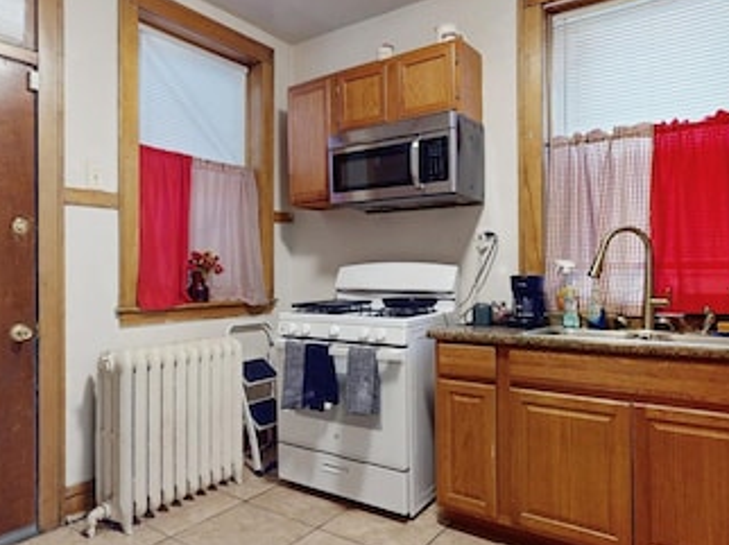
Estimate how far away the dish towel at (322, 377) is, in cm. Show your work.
Endpoints: (321, 343), (318, 411)
True size ≈ 32.9 cm
Apparent size = √((321 − 318)² + (411 − 343)²) = 68 px
Focal length ≈ 540 px
Distance = focal length × true size ÷ apparent size = 540 × 32.9 ÷ 68 = 261.3 cm
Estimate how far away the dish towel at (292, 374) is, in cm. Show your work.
Endpoints: (294, 339), (290, 409)
True size ≈ 34.6 cm
Apparent size = √((294 − 290)² + (409 − 339)²) = 70 px
Distance = focal length × true size ÷ apparent size = 540 × 34.6 ÷ 70 = 266.9 cm
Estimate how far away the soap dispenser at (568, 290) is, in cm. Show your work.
Endpoints: (565, 260), (570, 329)
True size ≈ 32.4 cm
Apparent size = √((570 − 565)² + (329 − 260)²) = 69 px
Distance = focal length × true size ÷ apparent size = 540 × 32.4 ÷ 69 = 253.6 cm
